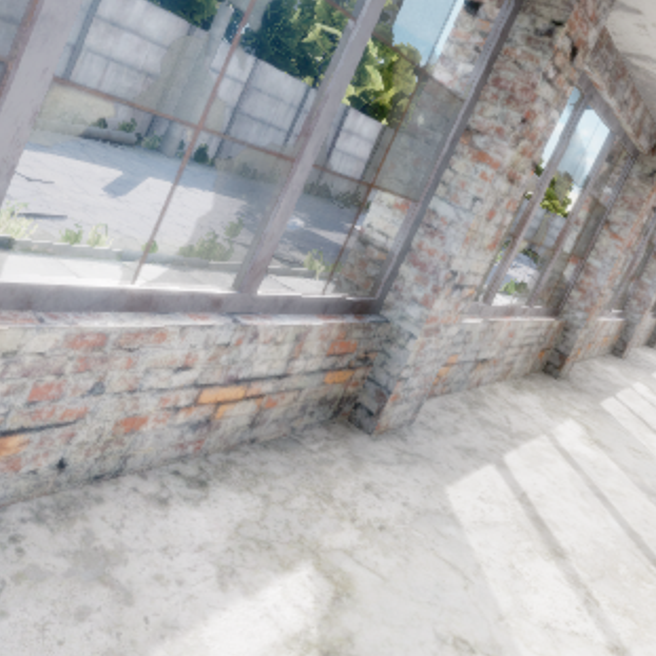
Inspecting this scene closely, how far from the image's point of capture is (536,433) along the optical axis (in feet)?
19.1

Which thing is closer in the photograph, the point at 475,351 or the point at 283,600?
the point at 283,600

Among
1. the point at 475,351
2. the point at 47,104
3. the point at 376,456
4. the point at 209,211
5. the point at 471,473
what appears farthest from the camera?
the point at 47,104

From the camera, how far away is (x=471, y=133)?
3946 millimetres

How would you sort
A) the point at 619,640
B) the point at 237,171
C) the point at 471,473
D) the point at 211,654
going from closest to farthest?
the point at 211,654 → the point at 619,640 → the point at 471,473 → the point at 237,171

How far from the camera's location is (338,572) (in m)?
3.01

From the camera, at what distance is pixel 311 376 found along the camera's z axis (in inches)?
151

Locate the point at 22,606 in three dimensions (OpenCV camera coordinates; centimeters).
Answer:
(-88, 80, 229)

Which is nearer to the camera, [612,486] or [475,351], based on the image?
[612,486]

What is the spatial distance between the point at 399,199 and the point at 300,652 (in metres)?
2.63

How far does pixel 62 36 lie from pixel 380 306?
2680 millimetres

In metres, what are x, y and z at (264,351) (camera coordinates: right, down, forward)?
(-0.28, 0.09, 3.36)

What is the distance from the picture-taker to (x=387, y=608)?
9.55ft

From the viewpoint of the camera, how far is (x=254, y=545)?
296 cm

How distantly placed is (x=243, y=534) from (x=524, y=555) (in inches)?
64.6

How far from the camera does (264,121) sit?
23.4m

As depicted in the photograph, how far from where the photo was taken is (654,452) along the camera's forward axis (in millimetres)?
6820

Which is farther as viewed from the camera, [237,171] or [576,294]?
[237,171]

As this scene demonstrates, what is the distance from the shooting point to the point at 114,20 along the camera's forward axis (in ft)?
57.9

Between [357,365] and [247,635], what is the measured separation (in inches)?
76.0

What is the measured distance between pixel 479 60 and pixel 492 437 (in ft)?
9.43

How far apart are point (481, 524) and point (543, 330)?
388 cm

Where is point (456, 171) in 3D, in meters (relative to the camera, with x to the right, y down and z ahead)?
(0.81, -0.97, 4.01)
